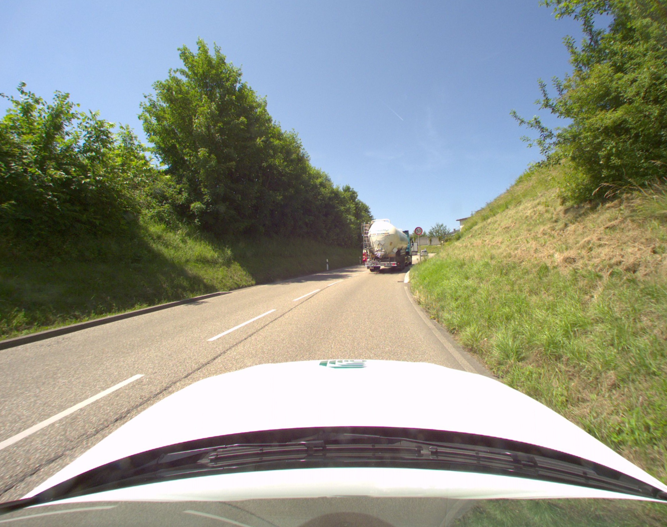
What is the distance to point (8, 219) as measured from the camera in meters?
7.75

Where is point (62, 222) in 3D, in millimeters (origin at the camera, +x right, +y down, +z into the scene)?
(-8039, -1211, 8735)

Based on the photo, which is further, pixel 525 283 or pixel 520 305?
pixel 525 283

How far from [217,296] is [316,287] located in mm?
4122

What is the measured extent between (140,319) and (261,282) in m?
9.52

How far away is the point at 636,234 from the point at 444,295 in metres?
3.60

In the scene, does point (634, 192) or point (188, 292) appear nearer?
point (634, 192)

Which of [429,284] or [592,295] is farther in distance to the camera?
[429,284]

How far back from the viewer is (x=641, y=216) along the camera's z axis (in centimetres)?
425

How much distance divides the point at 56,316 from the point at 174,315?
8.20 ft

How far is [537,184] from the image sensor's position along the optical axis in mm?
10591

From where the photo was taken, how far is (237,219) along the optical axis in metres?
18.3

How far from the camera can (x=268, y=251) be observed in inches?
841

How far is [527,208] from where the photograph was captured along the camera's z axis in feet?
32.3

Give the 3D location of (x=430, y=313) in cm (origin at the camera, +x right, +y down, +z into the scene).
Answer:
(234, 119, 703)

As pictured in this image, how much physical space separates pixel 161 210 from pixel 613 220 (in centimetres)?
1699

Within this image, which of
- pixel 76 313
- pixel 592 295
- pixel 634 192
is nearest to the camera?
pixel 592 295

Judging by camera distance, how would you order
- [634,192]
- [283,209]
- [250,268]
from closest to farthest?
[634,192]
[250,268]
[283,209]

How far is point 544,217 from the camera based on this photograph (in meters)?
7.22

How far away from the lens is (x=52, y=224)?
8.84 metres

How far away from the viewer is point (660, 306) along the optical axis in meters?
2.70

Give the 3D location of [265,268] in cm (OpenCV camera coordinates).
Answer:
(-435, 29, 1866)

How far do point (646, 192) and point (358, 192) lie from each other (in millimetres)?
50060
